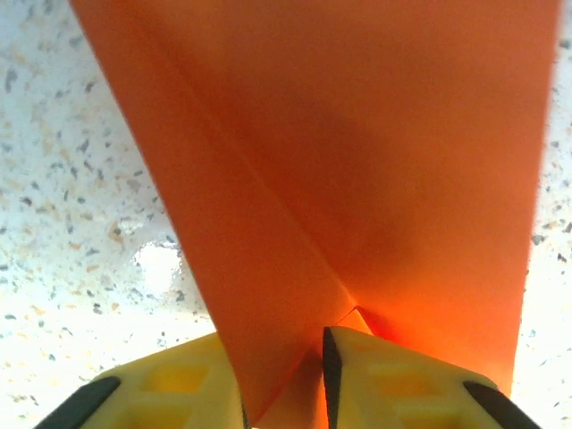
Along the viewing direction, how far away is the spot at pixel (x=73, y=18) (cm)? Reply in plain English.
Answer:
The distance from the camera to the spot at pixel (x=73, y=18) is 7.7 cm.
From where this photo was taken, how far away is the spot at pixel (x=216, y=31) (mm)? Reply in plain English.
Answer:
The spot at pixel (x=216, y=31) lies at roughly 79 mm from the camera.
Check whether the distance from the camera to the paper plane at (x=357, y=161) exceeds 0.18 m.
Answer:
nope
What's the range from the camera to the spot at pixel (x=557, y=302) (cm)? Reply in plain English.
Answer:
From the lens, the spot at pixel (x=557, y=302) is about 11.5 cm away.
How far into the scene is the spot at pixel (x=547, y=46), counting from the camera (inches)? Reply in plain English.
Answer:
The distance between the lens and the spot at pixel (x=547, y=46) is 3.4 in.
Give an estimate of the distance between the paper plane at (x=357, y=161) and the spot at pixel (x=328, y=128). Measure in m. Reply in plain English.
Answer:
Taking depth into account, the paper plane at (x=357, y=161) and the spot at pixel (x=328, y=128) are 0.012 m apart.
